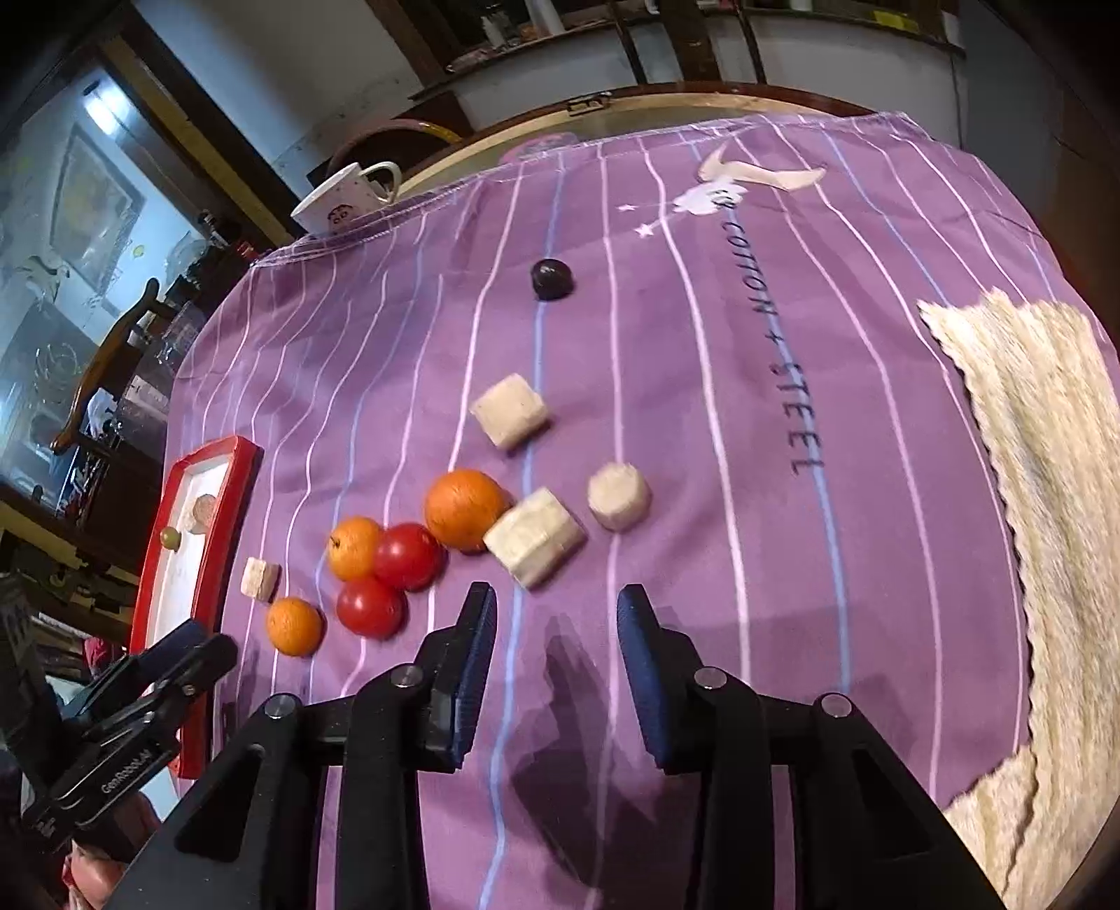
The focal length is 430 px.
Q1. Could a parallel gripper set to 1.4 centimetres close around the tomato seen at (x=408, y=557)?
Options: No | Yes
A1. No

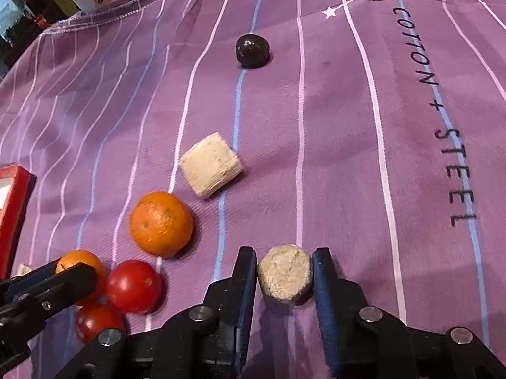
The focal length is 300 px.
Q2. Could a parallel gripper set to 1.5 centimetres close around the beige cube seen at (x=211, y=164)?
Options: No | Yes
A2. No

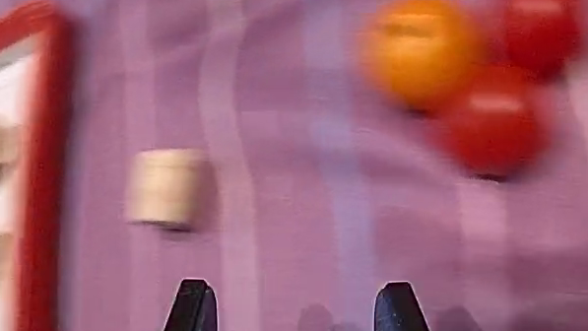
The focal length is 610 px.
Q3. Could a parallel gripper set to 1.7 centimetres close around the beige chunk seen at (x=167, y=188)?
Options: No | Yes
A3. No

